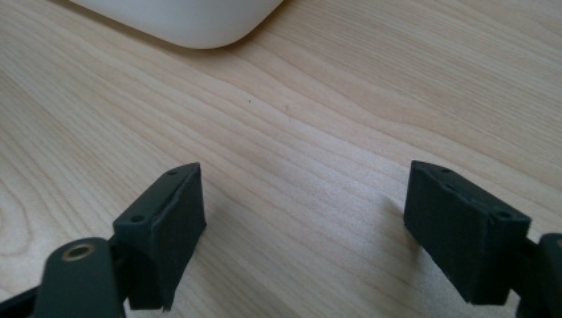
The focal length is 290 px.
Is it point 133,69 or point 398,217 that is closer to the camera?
point 398,217

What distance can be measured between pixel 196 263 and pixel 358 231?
58 mm

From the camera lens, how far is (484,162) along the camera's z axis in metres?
0.12

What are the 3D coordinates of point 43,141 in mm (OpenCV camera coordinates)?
(-102, -8, 123)

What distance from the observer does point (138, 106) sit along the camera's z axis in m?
0.13

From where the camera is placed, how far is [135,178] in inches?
4.52

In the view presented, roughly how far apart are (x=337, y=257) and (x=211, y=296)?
0.145 feet

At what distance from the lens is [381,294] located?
0.09m

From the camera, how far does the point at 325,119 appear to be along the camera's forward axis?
0.423 ft

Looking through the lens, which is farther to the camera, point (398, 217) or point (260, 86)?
point (260, 86)

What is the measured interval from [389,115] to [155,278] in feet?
0.37

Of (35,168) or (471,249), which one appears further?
(35,168)

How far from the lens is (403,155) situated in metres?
0.12

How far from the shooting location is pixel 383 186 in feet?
0.37

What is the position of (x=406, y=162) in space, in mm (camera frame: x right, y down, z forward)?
(52, 1, 119)

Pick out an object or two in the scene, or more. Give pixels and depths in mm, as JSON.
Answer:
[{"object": "bin", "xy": [192, 23], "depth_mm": 134}]

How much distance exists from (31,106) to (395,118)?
16.7 cm

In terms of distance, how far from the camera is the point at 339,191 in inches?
4.42
